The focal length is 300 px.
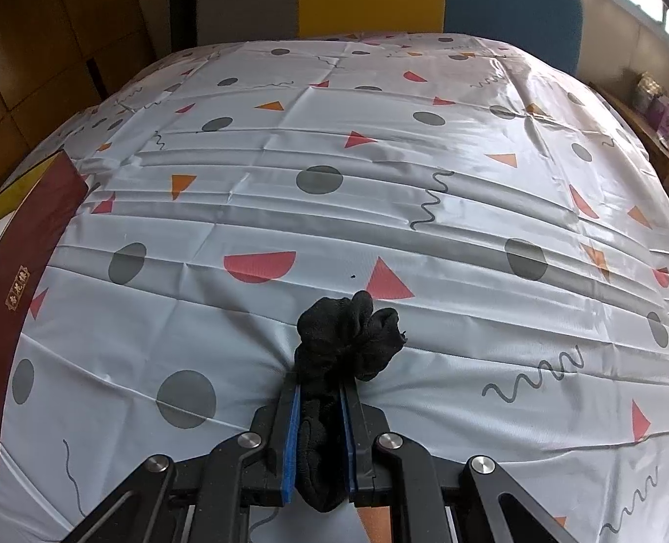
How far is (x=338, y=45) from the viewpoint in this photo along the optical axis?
1.482 ft

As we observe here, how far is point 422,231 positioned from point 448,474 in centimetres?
13.0

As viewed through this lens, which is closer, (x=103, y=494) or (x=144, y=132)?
(x=103, y=494)

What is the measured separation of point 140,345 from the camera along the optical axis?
12.7cm

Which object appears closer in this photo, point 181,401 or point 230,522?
point 230,522

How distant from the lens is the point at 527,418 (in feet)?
0.346

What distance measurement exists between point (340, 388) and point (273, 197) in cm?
12.9

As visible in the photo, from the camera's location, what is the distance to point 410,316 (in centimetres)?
13.8

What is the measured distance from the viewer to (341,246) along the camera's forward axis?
6.39 inches

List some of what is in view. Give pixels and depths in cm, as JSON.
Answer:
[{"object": "limp black sock", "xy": [346, 344], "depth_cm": 10.5}, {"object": "bed", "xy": [419, 206], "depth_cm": 18.0}]

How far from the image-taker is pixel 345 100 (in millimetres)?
277

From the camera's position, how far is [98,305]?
0.141m

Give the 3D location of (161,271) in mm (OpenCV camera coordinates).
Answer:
(-99, -2, 154)

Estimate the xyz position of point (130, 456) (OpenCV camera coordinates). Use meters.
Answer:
(-0.093, 0.082, 0.094)

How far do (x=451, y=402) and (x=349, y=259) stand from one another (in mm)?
86

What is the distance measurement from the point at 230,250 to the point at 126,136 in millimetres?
277

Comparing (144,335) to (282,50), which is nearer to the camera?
(144,335)

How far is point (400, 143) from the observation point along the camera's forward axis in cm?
22.4
